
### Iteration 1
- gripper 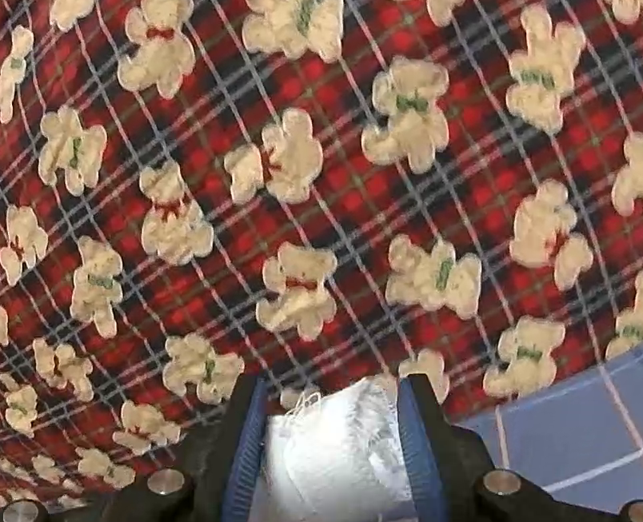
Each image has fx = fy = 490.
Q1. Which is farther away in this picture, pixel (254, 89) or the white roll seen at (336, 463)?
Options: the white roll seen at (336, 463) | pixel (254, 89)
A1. pixel (254, 89)

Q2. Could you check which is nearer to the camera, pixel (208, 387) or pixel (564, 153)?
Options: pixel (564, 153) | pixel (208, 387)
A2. pixel (564, 153)

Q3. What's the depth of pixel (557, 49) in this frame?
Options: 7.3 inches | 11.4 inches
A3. 11.4 inches


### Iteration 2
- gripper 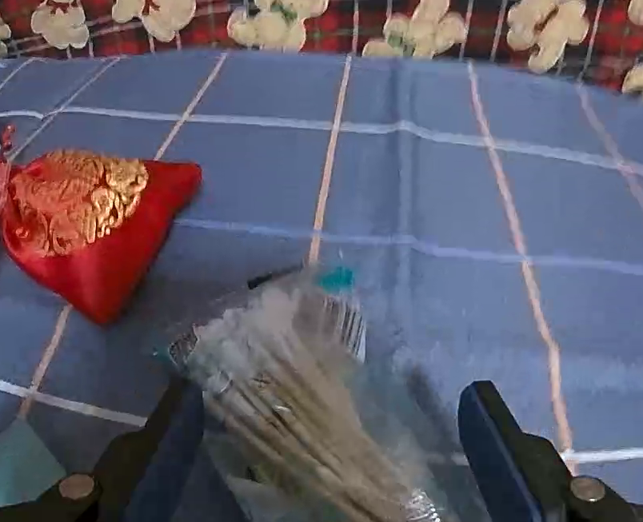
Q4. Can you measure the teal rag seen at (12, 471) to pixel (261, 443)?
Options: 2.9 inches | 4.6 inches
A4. 2.9 inches

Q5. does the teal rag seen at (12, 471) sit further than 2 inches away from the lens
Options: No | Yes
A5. Yes

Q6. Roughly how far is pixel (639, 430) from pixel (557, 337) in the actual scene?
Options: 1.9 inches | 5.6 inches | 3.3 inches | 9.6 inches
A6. 1.9 inches


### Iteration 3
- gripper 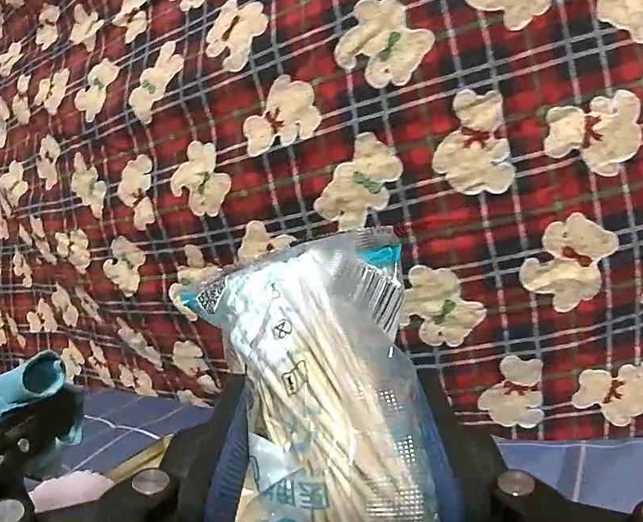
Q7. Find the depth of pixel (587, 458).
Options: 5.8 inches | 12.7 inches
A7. 12.7 inches

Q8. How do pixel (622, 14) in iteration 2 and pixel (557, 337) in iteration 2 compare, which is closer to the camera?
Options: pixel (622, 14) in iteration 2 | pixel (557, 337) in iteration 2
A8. pixel (557, 337) in iteration 2

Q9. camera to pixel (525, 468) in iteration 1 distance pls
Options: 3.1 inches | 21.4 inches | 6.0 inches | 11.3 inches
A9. 11.3 inches

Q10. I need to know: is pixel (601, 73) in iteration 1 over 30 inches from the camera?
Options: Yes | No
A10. No

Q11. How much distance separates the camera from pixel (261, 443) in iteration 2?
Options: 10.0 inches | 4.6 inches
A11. 4.6 inches

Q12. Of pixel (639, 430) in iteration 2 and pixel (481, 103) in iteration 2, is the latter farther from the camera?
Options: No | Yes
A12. Yes

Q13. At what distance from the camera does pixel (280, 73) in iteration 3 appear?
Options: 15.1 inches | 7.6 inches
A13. 15.1 inches

